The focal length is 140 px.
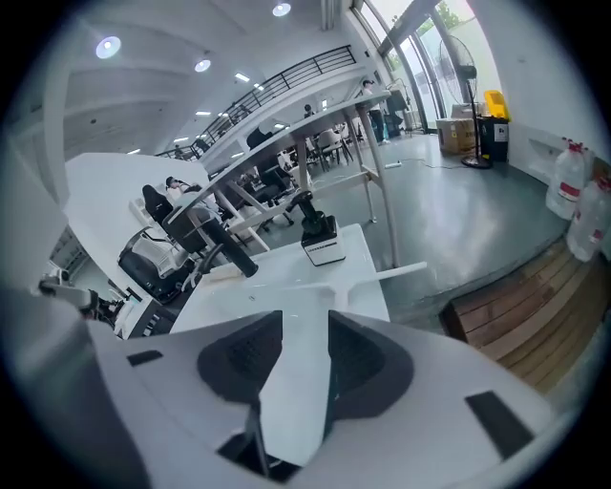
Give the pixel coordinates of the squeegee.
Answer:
[401, 272]

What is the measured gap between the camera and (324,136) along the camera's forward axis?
228.8 centimetres

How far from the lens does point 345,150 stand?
2.684 metres

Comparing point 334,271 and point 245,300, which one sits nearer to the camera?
point 334,271

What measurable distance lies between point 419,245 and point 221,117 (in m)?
7.191

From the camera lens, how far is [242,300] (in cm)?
34.0

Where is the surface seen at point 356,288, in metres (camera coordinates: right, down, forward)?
(0.081, 0.074, 0.212)

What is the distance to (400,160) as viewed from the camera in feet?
5.605

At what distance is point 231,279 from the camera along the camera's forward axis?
1.290ft

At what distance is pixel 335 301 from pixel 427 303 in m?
0.661

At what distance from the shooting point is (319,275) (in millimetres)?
269

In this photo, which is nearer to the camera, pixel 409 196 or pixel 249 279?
pixel 249 279

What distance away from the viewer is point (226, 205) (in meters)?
1.030

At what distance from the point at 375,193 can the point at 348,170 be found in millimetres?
1255

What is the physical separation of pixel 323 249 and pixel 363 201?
1257 millimetres

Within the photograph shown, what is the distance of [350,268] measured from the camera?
0.799ft

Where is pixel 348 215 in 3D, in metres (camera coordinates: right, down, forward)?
(0.396, -0.236, 1.247)

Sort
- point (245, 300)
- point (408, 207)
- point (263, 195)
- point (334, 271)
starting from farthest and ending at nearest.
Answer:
point (263, 195) → point (408, 207) → point (245, 300) → point (334, 271)
